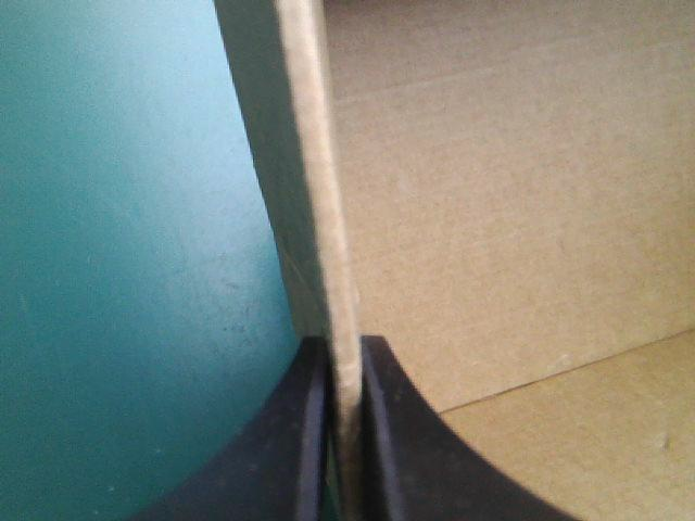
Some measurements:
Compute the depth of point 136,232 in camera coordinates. approximately 12.9 inches
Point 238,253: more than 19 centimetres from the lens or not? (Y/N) Y
